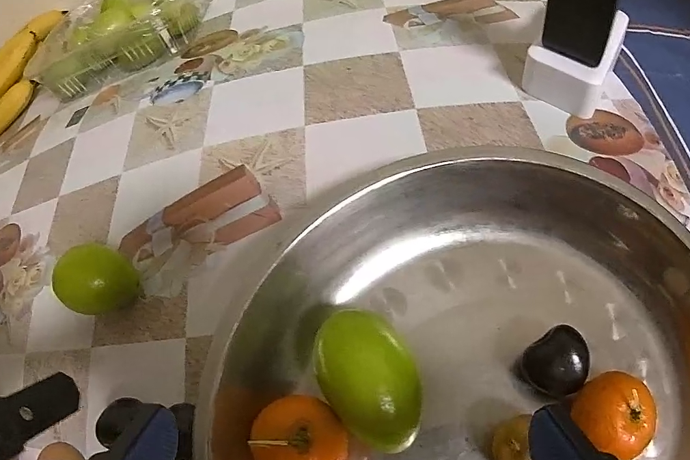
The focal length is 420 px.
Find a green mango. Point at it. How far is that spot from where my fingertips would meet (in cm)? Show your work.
Where the fingertips would meet: at (353, 403), depth ≈ 12.9 cm
Green mango: at (369, 378), depth ≈ 14.2 cm
Forward = object depth − fingertip depth = 14.2 − 12.9 = 1.3 cm
Right of the fingertips ≈ 0.6 cm
Down from the fingertips ≈ -0.6 cm
Total distance = √(forward² + right² + down²) = √(1.3² + 0.6² + (-0.6)²) = 1.6 cm
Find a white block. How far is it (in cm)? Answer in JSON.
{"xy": [555, 78], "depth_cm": 19.8}
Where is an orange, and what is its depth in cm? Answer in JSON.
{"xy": [296, 439], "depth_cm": 13.8}
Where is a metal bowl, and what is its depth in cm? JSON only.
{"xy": [479, 248], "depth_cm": 18.5}
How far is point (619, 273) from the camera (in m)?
0.164
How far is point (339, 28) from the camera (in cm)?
26.9
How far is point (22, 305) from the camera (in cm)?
22.6
